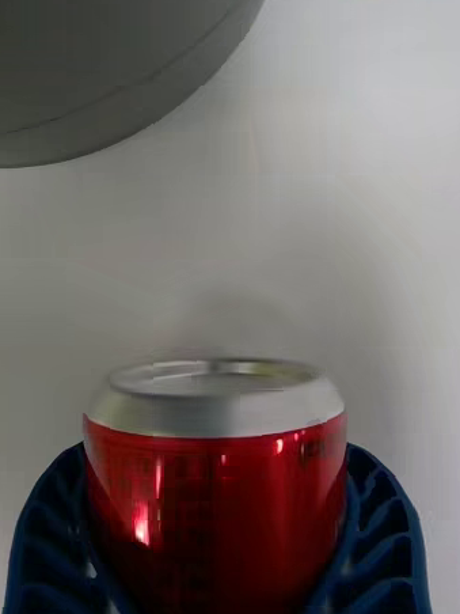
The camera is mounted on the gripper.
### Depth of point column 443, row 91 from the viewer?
~0.141 m

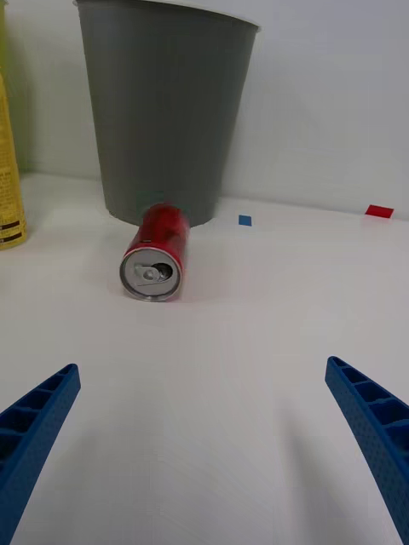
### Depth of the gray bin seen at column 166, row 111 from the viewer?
~0.351 m

